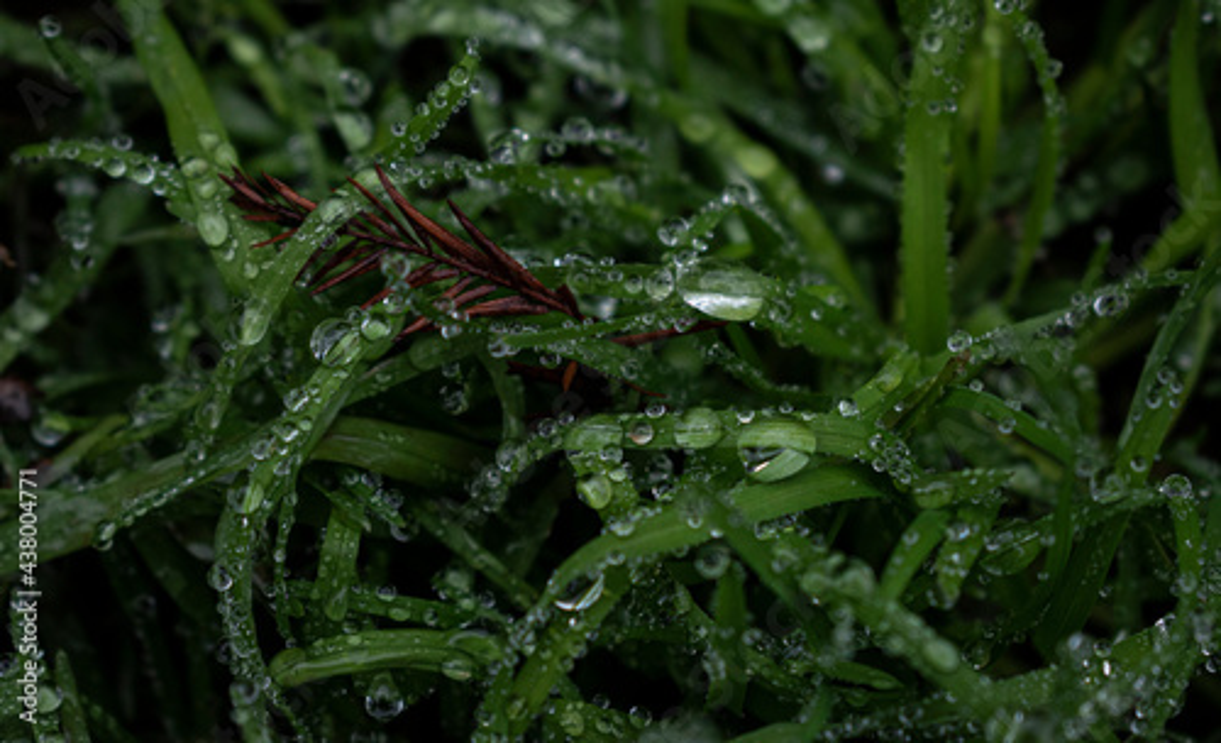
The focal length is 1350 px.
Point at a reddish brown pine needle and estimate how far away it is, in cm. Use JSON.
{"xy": [416, 240], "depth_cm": 12.6}
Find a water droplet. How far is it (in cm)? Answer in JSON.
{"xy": [775, 448], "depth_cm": 11.6}
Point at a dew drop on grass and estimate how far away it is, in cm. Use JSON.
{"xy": [724, 292], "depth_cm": 12.0}
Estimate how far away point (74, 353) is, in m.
0.16
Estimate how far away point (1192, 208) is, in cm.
14.7
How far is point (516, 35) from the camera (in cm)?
16.2
